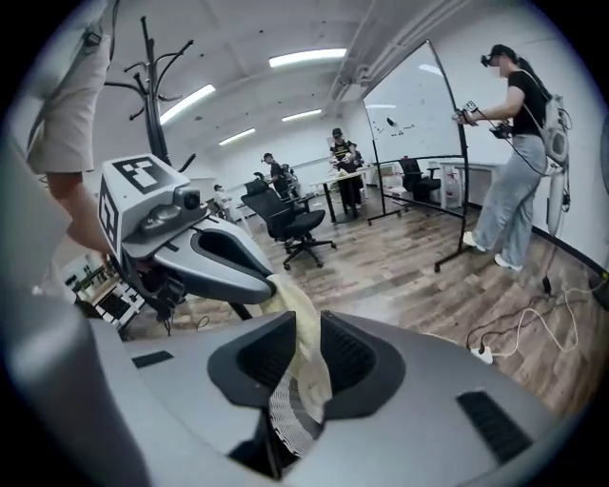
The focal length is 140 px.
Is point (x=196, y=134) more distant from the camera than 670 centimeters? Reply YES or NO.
NO.
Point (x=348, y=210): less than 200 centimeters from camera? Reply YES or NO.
NO.
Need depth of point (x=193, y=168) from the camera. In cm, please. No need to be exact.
Approx. 405 centimeters.
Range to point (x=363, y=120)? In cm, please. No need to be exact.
Approx. 357 centimeters.
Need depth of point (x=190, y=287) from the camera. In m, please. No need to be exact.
Approx. 0.10 meters.
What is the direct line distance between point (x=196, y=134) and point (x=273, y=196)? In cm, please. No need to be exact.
Approx. 450 centimeters.
